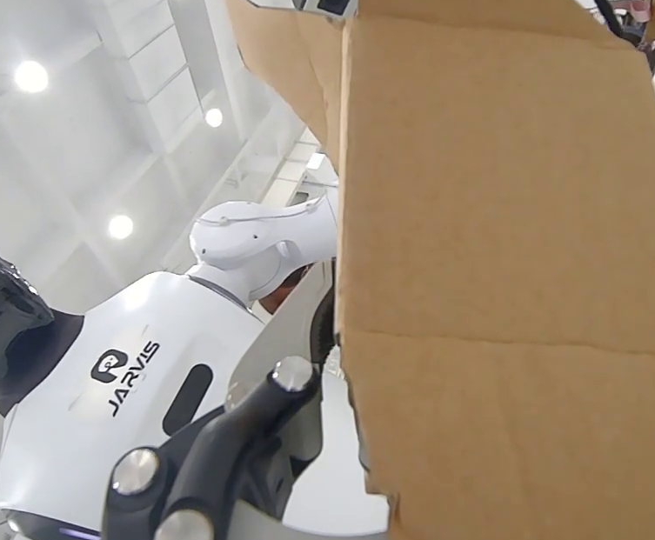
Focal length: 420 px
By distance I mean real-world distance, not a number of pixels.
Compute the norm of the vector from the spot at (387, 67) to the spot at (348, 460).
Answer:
Roughly 41.0 cm in a straight line.
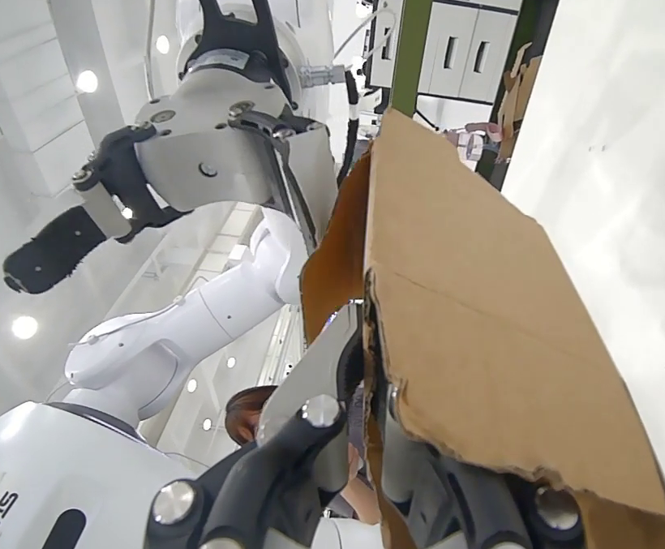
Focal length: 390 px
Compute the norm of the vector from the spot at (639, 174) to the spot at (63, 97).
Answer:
Roughly 554.1 cm in a straight line.
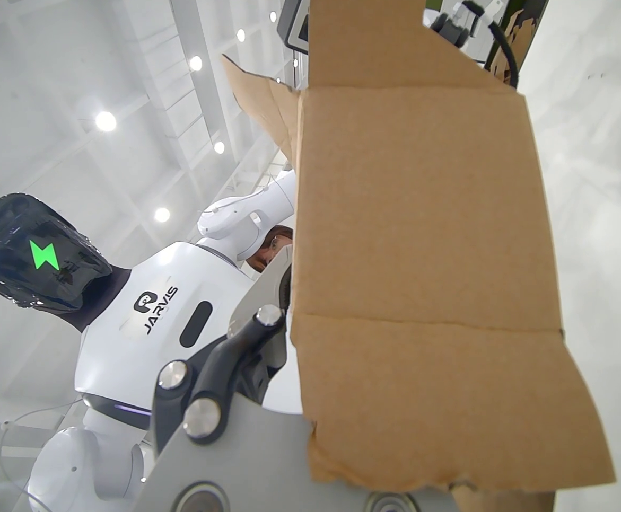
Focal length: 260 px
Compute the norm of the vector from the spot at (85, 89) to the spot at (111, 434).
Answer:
Roughly 488.1 cm in a straight line.
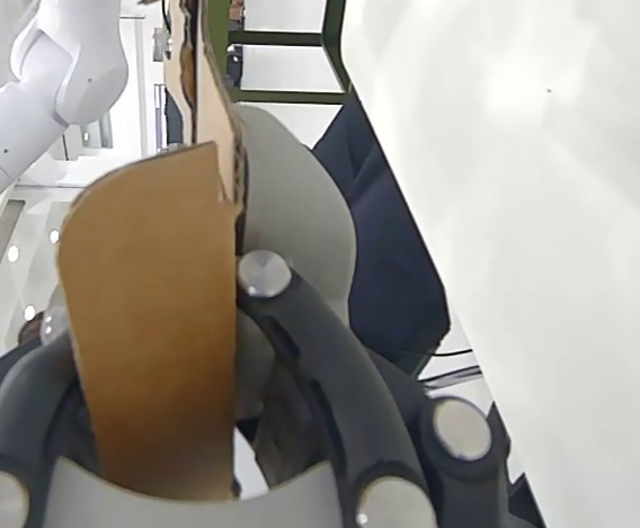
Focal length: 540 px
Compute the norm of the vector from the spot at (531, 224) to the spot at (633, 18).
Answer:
Roughly 12.1 cm in a straight line.
